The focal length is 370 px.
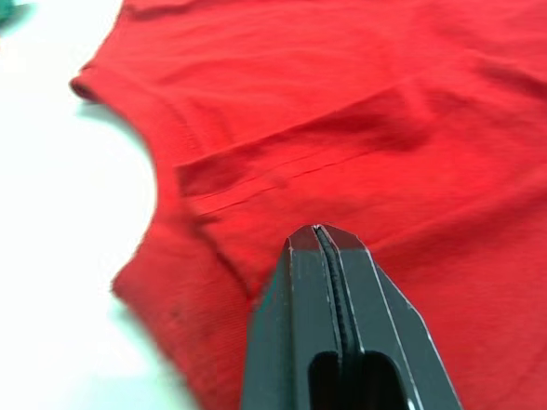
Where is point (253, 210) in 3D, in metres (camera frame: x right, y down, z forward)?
(-0.006, 0.002, 0.112)

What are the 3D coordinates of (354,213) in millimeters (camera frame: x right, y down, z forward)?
(24, 2, 108)

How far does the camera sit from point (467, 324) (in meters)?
0.087

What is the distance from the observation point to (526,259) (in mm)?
96

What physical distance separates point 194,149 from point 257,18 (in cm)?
11.4

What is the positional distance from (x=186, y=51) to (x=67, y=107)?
0.073 metres

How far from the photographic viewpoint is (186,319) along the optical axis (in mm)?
95

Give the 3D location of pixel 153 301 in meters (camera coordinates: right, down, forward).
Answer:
(-0.032, 0.026, 0.099)

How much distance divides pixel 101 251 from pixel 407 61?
0.143 m

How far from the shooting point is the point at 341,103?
0.454 feet

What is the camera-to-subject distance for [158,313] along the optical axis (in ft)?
0.317

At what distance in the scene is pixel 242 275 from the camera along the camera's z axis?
0.098m

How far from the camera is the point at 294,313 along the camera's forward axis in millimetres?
60

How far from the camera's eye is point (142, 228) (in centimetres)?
11.9

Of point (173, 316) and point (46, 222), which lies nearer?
point (173, 316)

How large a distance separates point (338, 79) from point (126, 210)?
0.100 metres

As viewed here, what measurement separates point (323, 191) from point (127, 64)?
0.421ft

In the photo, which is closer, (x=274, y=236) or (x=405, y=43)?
(x=274, y=236)

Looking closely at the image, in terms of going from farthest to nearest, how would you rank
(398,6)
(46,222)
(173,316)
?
(398,6)
(46,222)
(173,316)

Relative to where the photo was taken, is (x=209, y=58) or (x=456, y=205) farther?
(x=209, y=58)

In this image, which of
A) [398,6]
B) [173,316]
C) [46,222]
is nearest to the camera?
[173,316]

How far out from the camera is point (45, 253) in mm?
127
